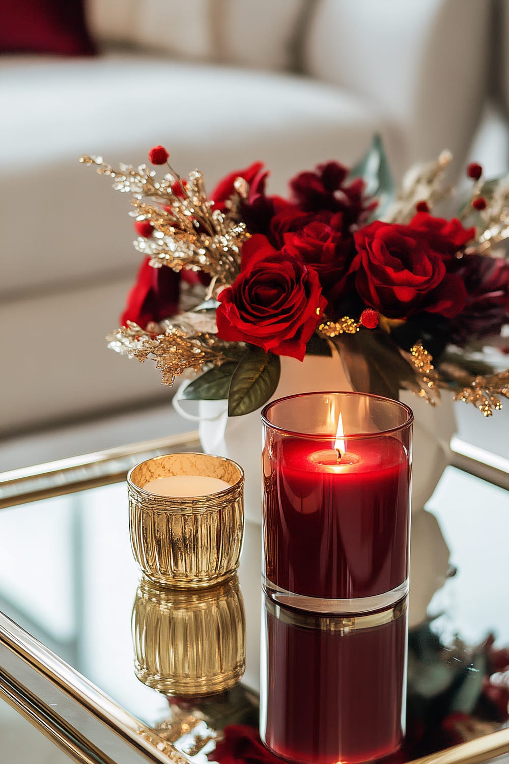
> Looking at this photo, what's the depth of the gold glitter sprig located at (180, 221)?
The depth is 926 mm.
> Quick check: how far is the red rose located at (271, 301) from the glass candle holder located at (336, 501)?
Estimated: 123 mm.
> Is the red rose located at (271, 301) less than 2100 mm out from the lens? Write 1 for yes and 0 for no.
1
> Does the glass candle holder located at (336, 501) sit beyond the 1000 mm mark from the camera? Write 1 for yes and 0 for no.
0
> Need depth of the gold fluted candle holder located at (187, 522) from the camera.
865 mm from the camera.
> Tell me the distance from the viewpoint to the spot at pixel (345, 480).
813 mm from the camera.
> how far apart the gold fluted candle holder located at (187, 522) and the spot at pixel (345, 480)
That's roughly 106 mm.
> How far away from the viewer does the spot at pixel (202, 345) sit?
It's roughly 924 mm from the lens.
